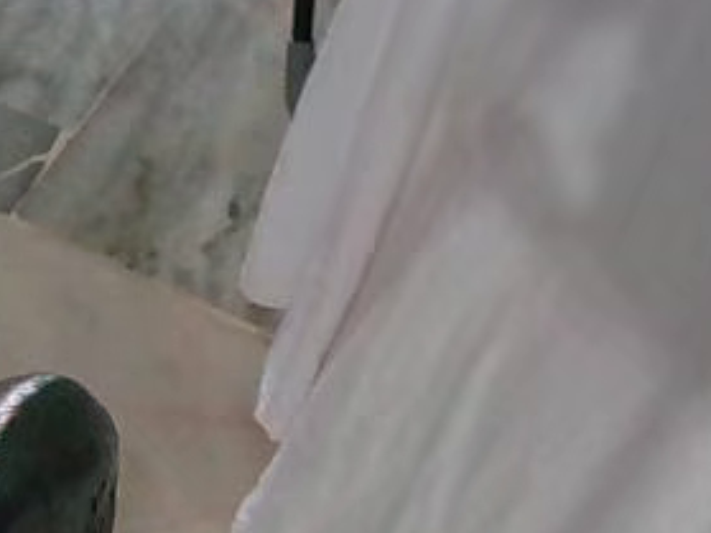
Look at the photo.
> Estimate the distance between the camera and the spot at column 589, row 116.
Approx. 293 mm.
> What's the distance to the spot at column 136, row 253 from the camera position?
Approx. 814 mm.
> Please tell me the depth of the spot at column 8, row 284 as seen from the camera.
Approx. 786 mm.
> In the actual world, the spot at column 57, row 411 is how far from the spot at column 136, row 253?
Approx. 739 mm.
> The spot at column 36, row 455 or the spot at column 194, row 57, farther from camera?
The spot at column 194, row 57.
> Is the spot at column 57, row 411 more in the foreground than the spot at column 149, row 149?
Yes.
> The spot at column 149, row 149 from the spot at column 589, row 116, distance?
Approx. 622 mm.
